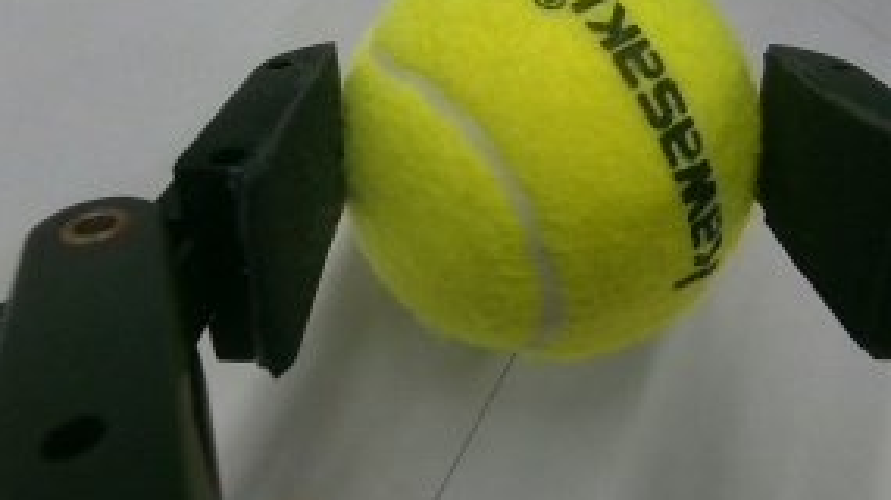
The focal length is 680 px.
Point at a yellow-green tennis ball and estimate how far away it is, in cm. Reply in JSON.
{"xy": [554, 107], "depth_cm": 7.8}
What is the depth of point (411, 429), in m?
0.121
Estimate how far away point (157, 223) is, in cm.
7.1
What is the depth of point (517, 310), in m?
0.086
